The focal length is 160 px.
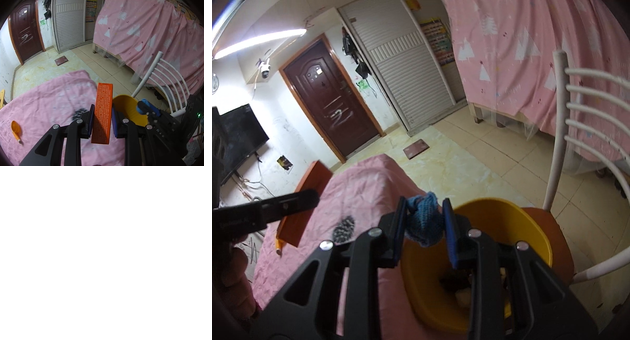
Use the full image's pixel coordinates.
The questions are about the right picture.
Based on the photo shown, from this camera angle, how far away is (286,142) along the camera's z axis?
5.293ft

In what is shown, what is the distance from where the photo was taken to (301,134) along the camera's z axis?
2.046m

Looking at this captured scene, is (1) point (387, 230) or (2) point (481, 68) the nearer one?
(1) point (387, 230)

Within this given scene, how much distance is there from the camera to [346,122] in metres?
2.343

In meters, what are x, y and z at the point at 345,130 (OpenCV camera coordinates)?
(-1.282, -0.560, 2.396)

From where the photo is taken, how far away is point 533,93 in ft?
2.639

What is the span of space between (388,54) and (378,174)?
183.4 centimetres

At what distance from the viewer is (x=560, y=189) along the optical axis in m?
0.749

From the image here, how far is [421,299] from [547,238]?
8.30 inches

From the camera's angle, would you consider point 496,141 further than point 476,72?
Yes

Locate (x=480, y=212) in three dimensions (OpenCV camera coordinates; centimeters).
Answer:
(11.1, 9.2, 29.1)

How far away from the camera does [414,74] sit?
175.0 centimetres

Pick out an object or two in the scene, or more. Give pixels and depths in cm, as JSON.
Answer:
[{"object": "crumpled blue knitted rag", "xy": [425, 224], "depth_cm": 10.2}, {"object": "orange-seated white chair", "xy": [559, 130], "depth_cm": 24.9}, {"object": "carton", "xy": [298, 224], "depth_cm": 10.9}]

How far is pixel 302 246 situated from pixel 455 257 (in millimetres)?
308

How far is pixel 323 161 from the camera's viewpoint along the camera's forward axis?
2.418 metres

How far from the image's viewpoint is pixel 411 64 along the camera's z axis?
1673 mm

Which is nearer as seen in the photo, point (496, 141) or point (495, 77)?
point (495, 77)

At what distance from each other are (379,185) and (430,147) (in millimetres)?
1500
